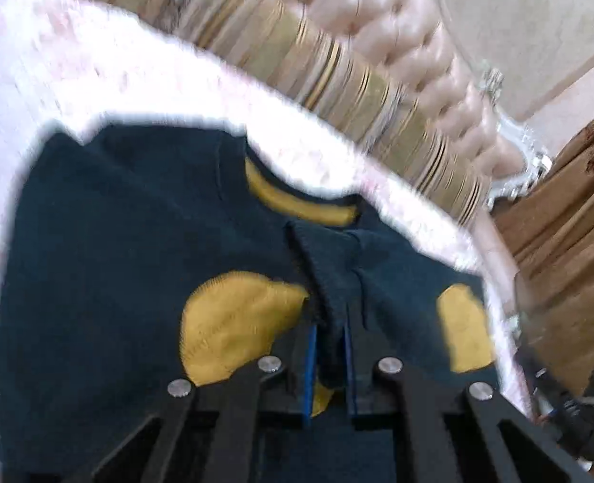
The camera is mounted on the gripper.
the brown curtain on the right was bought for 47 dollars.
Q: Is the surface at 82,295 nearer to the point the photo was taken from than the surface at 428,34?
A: yes
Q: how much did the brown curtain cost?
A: 47 dollars
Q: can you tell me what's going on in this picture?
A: a robot gripper is pinching part of a dark garment with yellow patches that's lying on a bed.
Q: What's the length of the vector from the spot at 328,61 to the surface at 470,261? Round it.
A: Estimated: 49 centimeters.
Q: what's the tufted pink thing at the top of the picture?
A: a padded headboard
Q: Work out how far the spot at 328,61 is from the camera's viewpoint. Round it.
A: Maybe 52 centimeters.
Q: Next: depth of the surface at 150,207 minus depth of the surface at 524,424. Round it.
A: The surface at 150,207 sits 9 centimeters further back.
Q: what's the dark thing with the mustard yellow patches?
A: it's a piece of clothing that looks like a sweatshirt or shirt.
